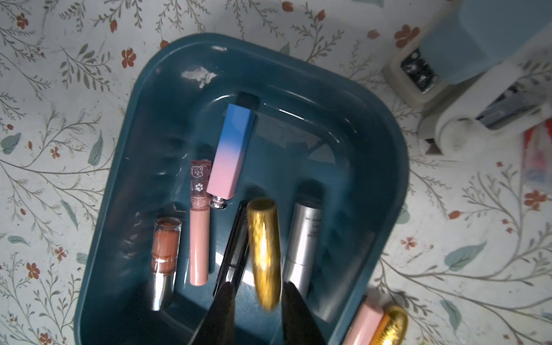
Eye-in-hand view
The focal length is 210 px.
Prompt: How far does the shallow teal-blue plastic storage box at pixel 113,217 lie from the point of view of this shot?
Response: 13.3 cm.

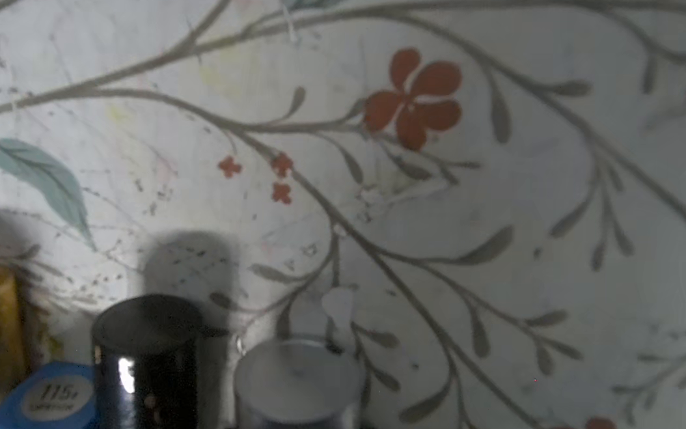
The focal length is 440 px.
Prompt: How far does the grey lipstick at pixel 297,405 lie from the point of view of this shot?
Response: 7.2 cm.

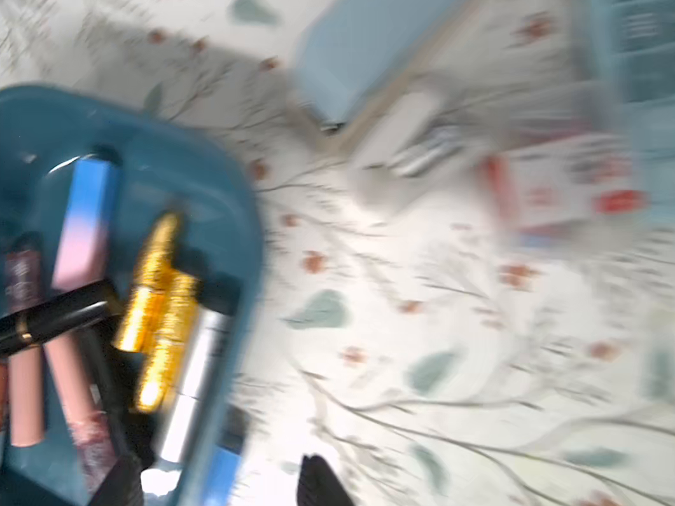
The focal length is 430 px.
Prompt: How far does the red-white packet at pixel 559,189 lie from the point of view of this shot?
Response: 21.3 cm.

